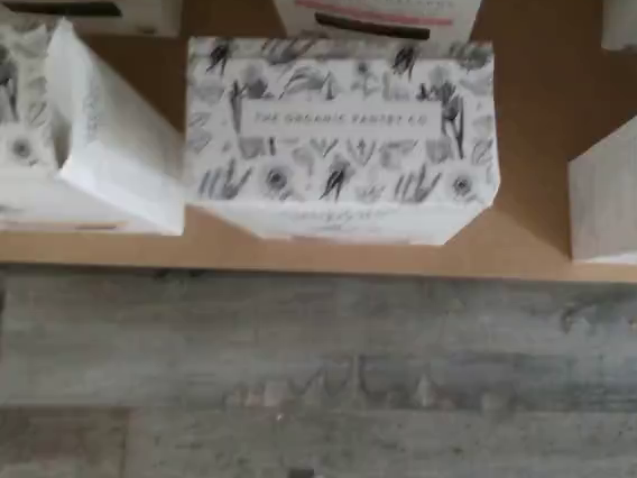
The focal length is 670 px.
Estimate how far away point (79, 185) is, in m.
0.282
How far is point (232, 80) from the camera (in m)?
0.262
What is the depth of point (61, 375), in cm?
49.6
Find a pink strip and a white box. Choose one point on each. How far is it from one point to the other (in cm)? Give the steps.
Pink strip: pixel (362, 15), depth ≈ 39.3 cm
White box: pixel (334, 140), depth ≈ 25.8 cm
Difference in the image plane ≈ 8.9 cm
Depth difference = 39.3 - 25.8 = 13.5 cm
Straight-line distance = √(difference in the image plane² + depth difference²) = √(8.9² + 13.5²) = 16.2 cm
